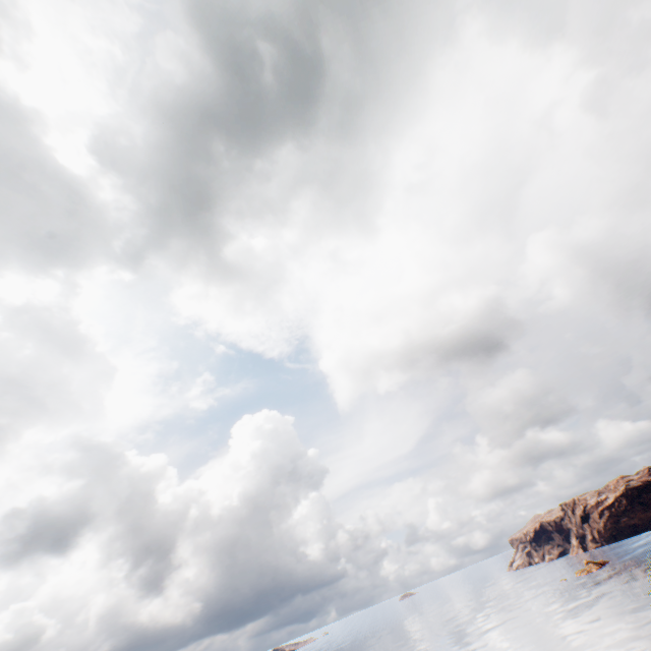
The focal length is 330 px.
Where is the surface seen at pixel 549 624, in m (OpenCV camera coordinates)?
(37.08, 49.36, 53.81)

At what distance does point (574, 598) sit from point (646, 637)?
115 ft

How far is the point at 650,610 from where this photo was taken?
139 ft

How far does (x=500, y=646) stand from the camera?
2078 inches

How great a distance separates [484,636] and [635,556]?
44541 millimetres

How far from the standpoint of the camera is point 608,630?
41.9 m

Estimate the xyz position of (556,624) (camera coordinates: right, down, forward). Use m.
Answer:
(37.24, 48.04, 52.38)

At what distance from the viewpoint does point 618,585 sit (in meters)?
59.3

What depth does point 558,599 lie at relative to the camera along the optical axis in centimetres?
6675

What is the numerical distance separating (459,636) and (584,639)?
3960 cm

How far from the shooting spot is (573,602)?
198ft

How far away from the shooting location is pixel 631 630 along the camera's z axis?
39.2 meters

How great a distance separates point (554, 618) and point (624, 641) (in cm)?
2352

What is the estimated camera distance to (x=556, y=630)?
49.7 metres

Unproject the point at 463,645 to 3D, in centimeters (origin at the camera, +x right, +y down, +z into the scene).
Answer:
(2641, 6130, 6238)

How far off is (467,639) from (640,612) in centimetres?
3616

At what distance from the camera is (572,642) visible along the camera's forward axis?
42.8 meters
